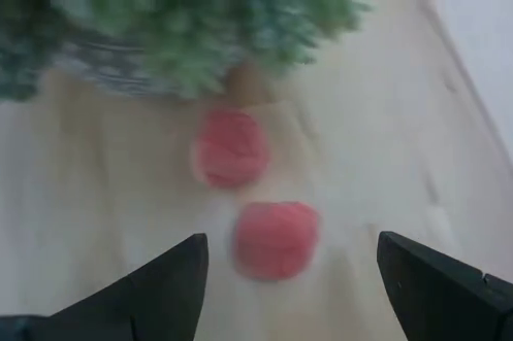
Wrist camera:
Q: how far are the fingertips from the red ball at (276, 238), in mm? Estimated at 17 mm.
